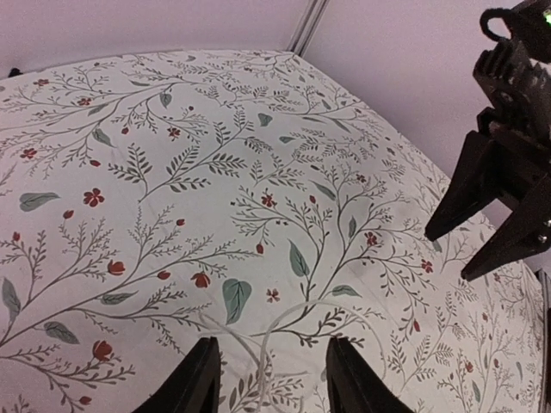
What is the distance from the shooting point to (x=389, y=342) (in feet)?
0.652

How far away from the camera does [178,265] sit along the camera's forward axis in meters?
0.181

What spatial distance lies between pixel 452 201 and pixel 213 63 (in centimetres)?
37.5

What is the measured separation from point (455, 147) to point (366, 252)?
1.234 feet

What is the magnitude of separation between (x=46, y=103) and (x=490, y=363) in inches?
20.77

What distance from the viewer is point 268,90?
398 mm

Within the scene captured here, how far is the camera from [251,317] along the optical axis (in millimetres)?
177

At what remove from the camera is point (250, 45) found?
532 millimetres

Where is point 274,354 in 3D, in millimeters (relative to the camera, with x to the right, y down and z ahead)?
(1, 94, 165)

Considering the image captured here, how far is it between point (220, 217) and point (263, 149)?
107 mm

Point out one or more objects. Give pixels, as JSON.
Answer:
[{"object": "pale whitish cable", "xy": [287, 311]}]

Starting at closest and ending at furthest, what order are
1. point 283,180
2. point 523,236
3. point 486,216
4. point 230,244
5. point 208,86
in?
1. point 523,236
2. point 230,244
3. point 283,180
4. point 208,86
5. point 486,216

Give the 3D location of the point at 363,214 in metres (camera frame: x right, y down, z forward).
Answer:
(0.093, 0.012, 0.290)

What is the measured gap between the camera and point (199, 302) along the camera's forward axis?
6.71 inches

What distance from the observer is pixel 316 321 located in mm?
191

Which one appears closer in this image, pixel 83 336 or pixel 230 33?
pixel 83 336

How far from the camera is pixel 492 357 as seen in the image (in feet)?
0.726

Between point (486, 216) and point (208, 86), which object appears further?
point (486, 216)
